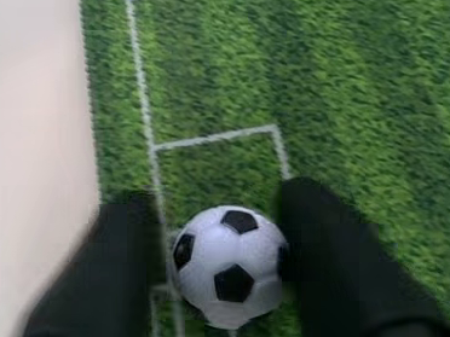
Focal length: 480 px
Prompt: What does the soccer ball near (230, 249) measure across?
Response: 2 centimetres

